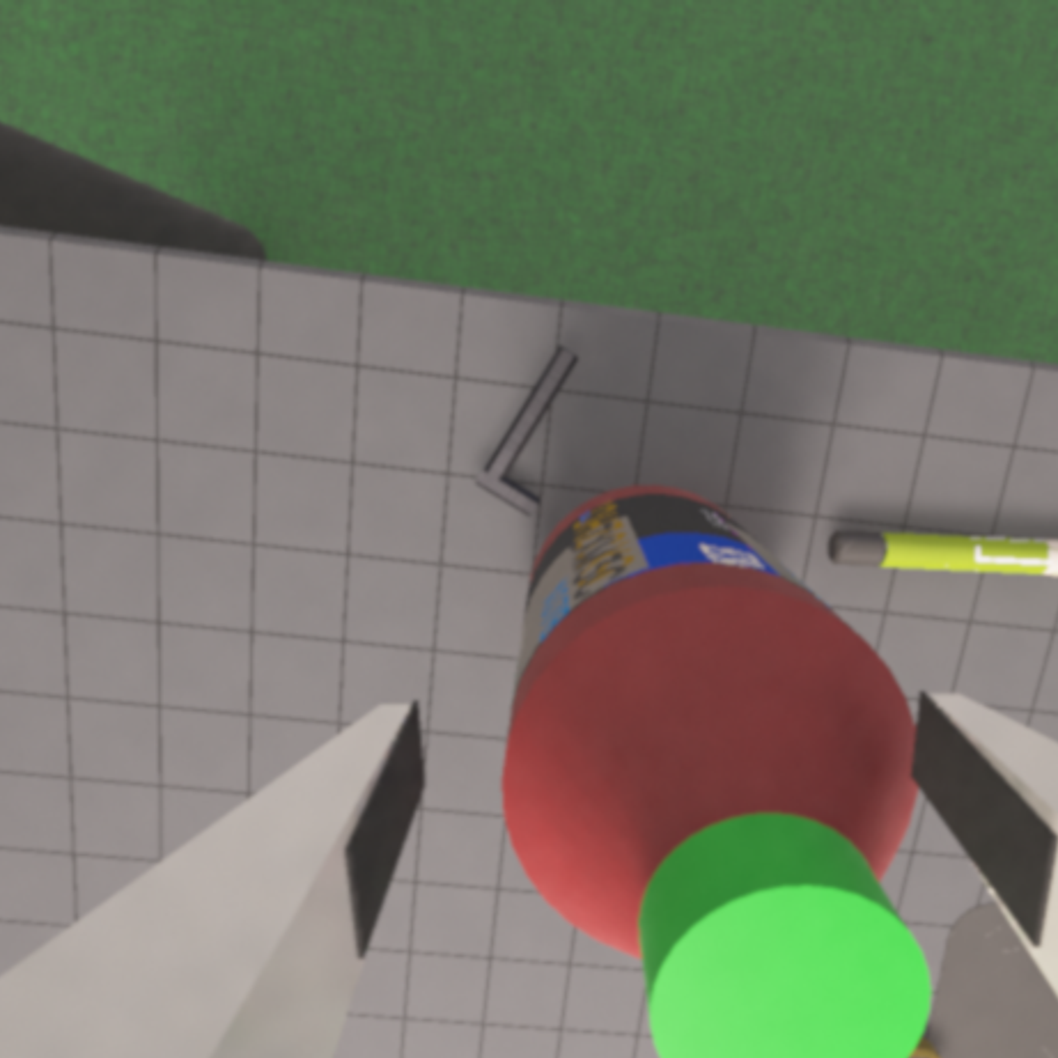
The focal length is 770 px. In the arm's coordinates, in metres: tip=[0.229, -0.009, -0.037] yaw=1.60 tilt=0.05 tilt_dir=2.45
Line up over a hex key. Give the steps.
Hex key: at (524, 432)
Going straight down, the gripper lands at: (646, 662)
Error right in the image ≈ -0.023 m
Error up in the image ≈ 0.034 m
Image right, in the arm's axes = (cos(yaw), sin(yaw)) = (cos(1.60), sin(1.60)) = (-0.029, 1.000)
Image up, in the arm's axes = (-sin(yaw), cos(yaw)) = (-1.000, -0.029)
Move = error right * image right + error up * image up = -0.023 * (-0.029, 1.000) + 0.034 * (-1.000, -0.029) = (-0.033, -0.024) m
New position = tip + move = (0.229, -0.009) + (-0.033, -0.024) = (0.196, -0.033) m
Distance to move = sqrt((-0.033)^2 + (-0.024)^2) = 0.041 m
Lined up already (within 0.02 m)? 0.041 >= 0.02, so no
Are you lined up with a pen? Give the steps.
Pen: at (1047, 556)
Going straight down, the gripper lands at: (646, 662)
Error right in the image ≈ 0.119 m
Error up in the image ≈ -0.003 m
Image right, in the arm's axes = (cos(yaw), sin(yaw)) = (cos(1.60), sin(1.60)) = (-0.029, 1.000)
Image up, in the arm's axes = (-sin(yaw), cos(yaw)) = (-1.000, -0.029)
Move = error right * image right + error up * image up = 0.119 * (-0.029, 1.000) + (-0.003) * (-1.000, -0.029) = (0.000, 0.119) m
New position = tip + move = (0.229, -0.009) + (0.000, 0.119) = (0.229, 0.110) m
Distance to move = sqrt(0.000^2 + 0.119^2) = 0.119 m
Lined up (within 0.02 m)? 0.119 >= 0.02, so no
